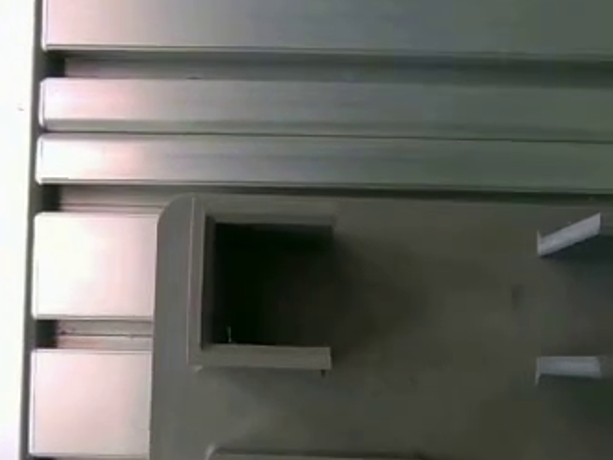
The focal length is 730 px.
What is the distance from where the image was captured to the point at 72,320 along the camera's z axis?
211 millimetres

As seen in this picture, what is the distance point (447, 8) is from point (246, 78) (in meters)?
0.063

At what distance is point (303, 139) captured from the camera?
21.9 centimetres

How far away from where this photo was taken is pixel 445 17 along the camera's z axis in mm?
226

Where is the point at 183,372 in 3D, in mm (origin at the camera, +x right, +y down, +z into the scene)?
(-34, 40, 200)

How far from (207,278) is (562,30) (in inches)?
5.26

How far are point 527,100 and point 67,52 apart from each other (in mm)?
137

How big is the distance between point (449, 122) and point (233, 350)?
10.1cm

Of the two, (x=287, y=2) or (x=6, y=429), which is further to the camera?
(x=287, y=2)

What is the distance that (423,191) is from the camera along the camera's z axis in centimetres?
21.9

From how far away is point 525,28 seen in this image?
0.743 feet

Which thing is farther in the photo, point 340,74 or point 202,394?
point 340,74

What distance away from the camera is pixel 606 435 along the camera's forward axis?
0.202m

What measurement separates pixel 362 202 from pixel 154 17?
0.083 meters

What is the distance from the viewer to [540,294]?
0.208m

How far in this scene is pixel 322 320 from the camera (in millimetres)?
204

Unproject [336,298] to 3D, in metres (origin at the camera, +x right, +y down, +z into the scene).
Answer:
(0.008, 0.019, 0.205)

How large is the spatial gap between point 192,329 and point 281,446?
54 millimetres

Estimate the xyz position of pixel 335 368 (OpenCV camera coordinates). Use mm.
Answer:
(8, 39, 202)

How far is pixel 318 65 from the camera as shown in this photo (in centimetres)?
22.5

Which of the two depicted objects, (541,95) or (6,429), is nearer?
(6,429)
